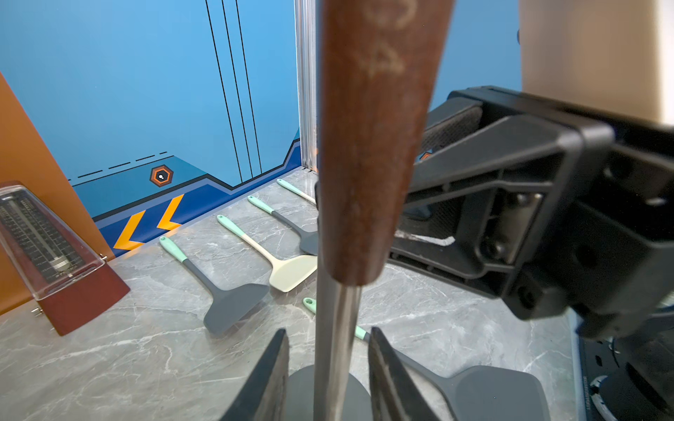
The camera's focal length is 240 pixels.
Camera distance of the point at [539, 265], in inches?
Estimated at 3.5 in.

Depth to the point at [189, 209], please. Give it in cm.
Roughly 59.6 cm.

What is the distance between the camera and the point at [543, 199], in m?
It's about 0.074 m away.

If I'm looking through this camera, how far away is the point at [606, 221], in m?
Its depth is about 0.068 m.

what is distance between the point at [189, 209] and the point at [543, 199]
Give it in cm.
About 67.2 cm apart.

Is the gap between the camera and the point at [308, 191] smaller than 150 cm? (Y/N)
Y

